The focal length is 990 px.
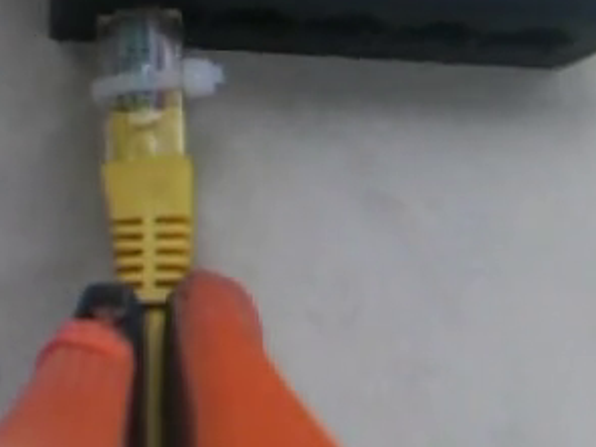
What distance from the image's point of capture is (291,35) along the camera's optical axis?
140 mm

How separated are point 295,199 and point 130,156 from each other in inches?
1.32

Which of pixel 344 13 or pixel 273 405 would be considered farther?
pixel 344 13

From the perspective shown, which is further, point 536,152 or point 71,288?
point 536,152

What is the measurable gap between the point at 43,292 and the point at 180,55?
38mm

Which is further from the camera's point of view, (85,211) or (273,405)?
(85,211)

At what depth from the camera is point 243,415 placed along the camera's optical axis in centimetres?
8.9

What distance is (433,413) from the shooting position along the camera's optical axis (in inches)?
5.93

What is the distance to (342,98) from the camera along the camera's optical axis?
15.3 centimetres

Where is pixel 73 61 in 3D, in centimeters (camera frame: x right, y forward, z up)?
(-3.2, 14.0, 2.3)

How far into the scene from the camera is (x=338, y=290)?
14.9 centimetres

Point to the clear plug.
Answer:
[140,53]

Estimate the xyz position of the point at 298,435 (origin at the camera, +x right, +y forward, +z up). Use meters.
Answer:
(0.000, 0.087, -0.017)

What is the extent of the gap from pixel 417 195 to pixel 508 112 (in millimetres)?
21

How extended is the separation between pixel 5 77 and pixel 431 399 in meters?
0.076

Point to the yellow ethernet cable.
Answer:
[144,185]

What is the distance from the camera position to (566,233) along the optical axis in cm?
16.1

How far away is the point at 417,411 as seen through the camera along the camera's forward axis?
15.0 centimetres

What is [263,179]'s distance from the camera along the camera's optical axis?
147 mm
